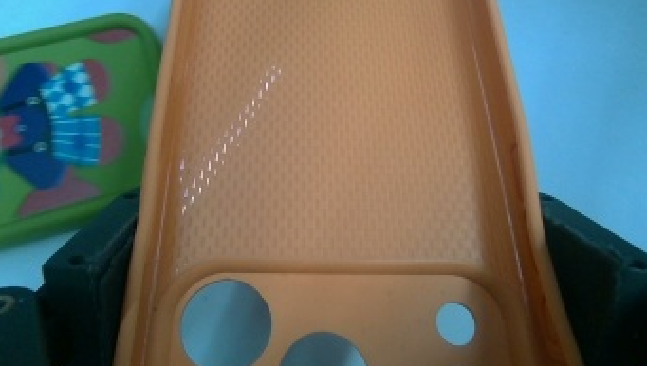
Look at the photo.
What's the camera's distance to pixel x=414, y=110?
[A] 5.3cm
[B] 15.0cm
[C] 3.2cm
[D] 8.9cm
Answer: [D] 8.9cm
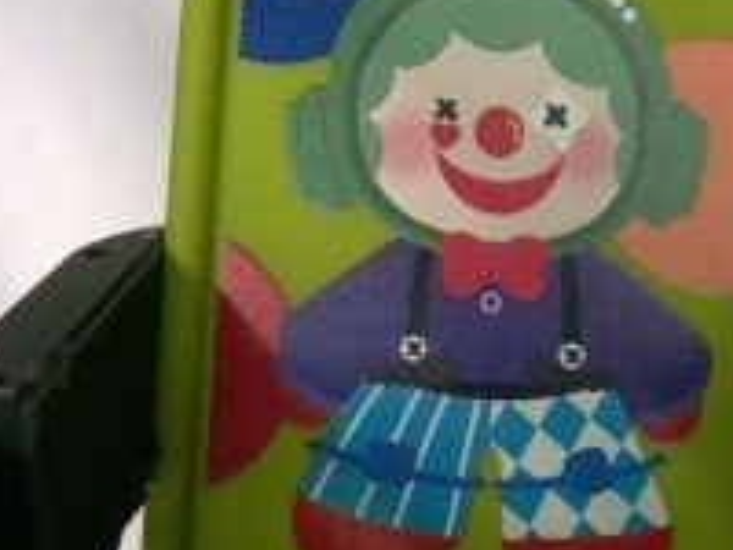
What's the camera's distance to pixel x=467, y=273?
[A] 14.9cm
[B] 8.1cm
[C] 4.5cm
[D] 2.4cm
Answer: [B] 8.1cm
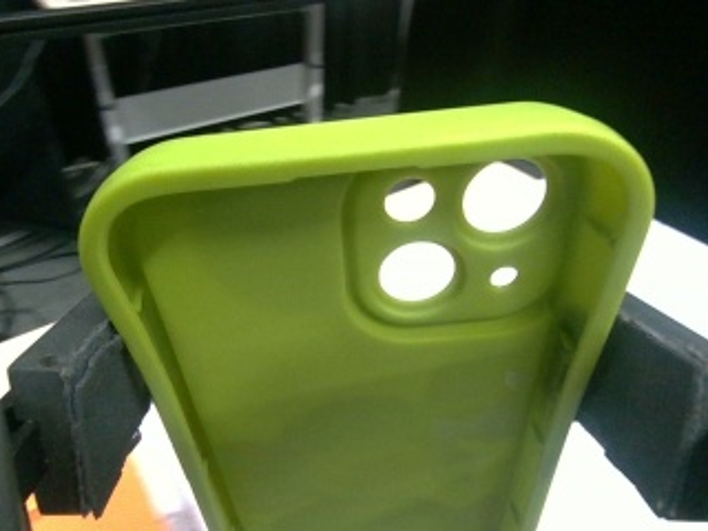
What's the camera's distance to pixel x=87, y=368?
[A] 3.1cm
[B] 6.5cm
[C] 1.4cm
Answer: [B] 6.5cm
